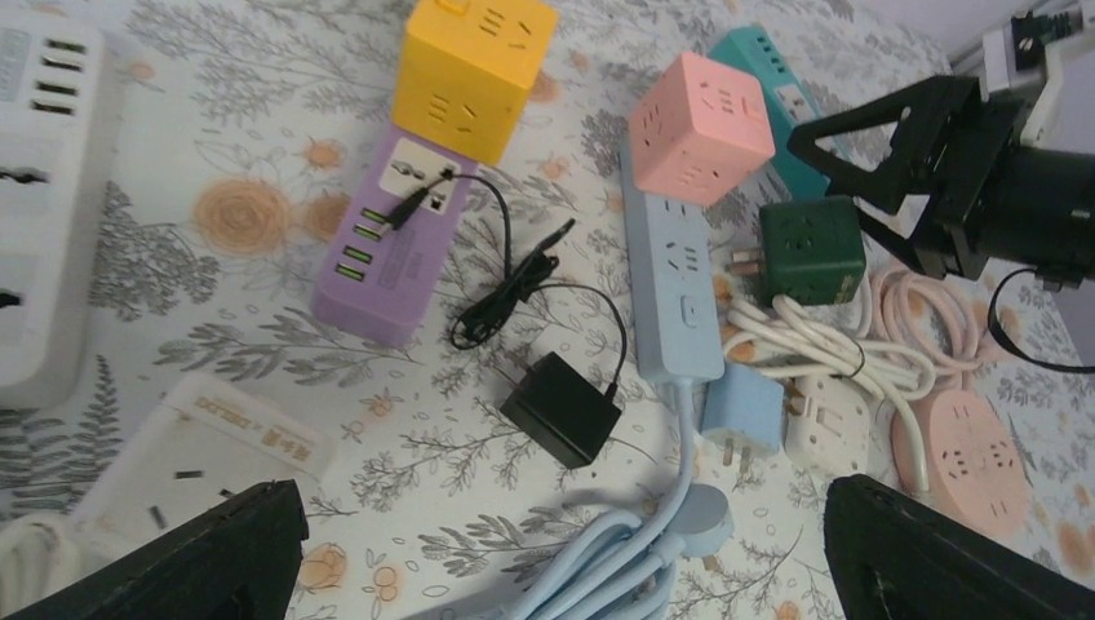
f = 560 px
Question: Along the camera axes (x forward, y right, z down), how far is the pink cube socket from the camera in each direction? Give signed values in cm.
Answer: (29.6, 7.9, -9.8)

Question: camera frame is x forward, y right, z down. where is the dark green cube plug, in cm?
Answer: (34.6, 16.3, -4.1)

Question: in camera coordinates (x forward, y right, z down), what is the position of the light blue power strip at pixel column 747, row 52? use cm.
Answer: (45.2, 16.0, -20.8)

